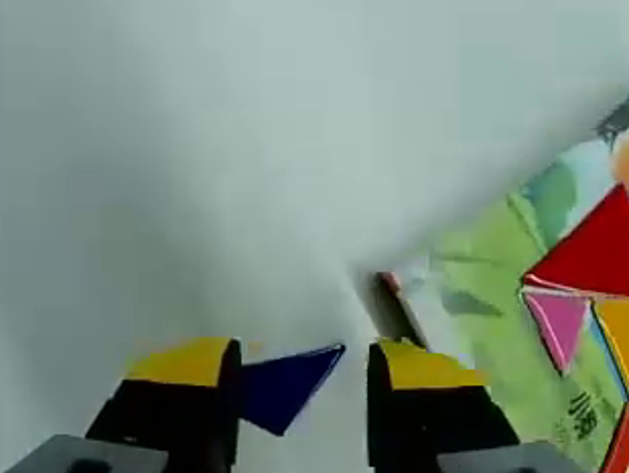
- depth of the spot at (183, 163)
a) 31.6 cm
b) 13.7 cm
c) 20.8 cm
d) 9.0 cm
- b
- If I'm looking through this camera, how far away is the spot at (283, 59)?
a) 3.6 cm
b) 27.4 cm
c) 7.0 cm
d) 13.9 cm
- d
- Estimate the camera's range to the spot at (601, 427).
a) 14.0 cm
b) 8.1 cm
- a
- Along the viewing direction, how far away is the spot at (597, 421)?
a) 8.6 cm
b) 22.7 cm
c) 14.0 cm
- c
- what is distance of the spot at (394, 256) to the camera
a) 27.3 cm
b) 50.2 cm
c) 14.8 cm
d) 92.6 cm
- c
- does the spot at (498, 147) exceed 30 cm in distance from the camera
a) No
b) Yes
- a
- For this image, determine the depth of the spot at (621, 141).
a) 7.9 cm
b) 13.6 cm
c) 4.5 cm
d) 2.6 cm
- b
